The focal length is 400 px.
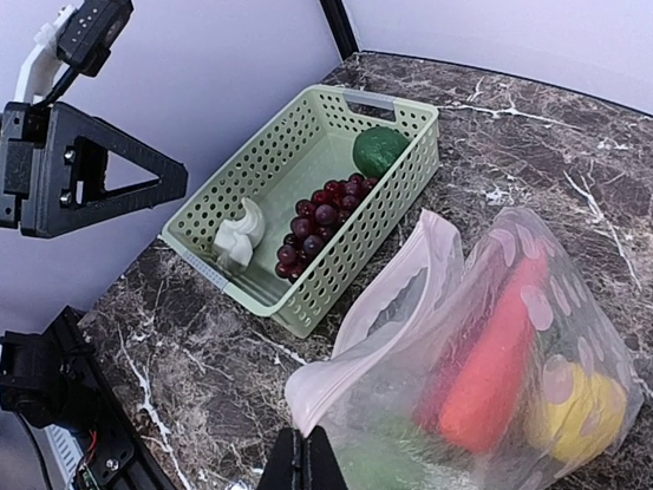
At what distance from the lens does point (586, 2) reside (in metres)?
0.396

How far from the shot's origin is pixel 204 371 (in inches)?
16.29

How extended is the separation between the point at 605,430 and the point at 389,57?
0.674m

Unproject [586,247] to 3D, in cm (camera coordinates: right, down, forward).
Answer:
(26.7, 0.3, 35.7)

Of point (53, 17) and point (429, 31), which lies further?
point (429, 31)

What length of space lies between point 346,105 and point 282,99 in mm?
250

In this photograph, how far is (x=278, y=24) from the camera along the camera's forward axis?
0.649 m

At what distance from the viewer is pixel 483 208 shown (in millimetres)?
428

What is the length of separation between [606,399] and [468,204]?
0.904 feet

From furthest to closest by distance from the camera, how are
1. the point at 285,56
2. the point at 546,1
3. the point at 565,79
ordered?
the point at 285,56, the point at 565,79, the point at 546,1

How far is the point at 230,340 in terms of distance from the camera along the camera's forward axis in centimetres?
42.8

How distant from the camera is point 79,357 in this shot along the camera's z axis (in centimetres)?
46.8

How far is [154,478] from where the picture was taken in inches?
13.64

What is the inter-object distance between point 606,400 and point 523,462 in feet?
0.215

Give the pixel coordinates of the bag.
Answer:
(399, 296)

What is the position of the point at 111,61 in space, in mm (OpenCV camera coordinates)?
(-298, -257, 470)

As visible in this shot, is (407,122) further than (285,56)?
No

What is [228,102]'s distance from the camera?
0.640 metres
